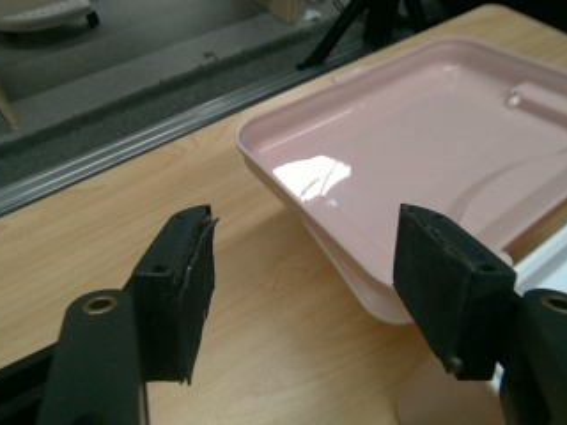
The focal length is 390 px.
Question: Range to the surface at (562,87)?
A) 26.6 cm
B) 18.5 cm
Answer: A)

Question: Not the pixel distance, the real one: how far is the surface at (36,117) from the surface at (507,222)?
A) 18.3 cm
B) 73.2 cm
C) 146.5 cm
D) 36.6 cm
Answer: C)

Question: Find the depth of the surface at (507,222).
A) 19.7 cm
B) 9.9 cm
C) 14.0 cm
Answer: A)

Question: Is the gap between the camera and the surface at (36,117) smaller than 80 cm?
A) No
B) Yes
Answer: A)

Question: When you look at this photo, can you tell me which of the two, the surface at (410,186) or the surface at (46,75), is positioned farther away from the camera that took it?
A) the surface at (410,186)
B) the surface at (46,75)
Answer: B)

